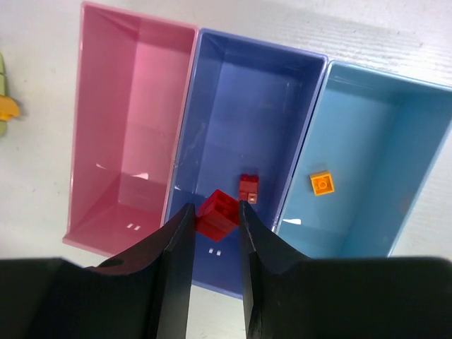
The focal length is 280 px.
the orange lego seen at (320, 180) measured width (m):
0.016
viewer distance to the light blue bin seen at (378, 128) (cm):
21.9
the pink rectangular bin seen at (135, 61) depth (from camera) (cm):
23.5
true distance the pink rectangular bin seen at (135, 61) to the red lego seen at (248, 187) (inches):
5.6
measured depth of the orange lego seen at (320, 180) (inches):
9.0
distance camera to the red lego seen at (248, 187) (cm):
23.2
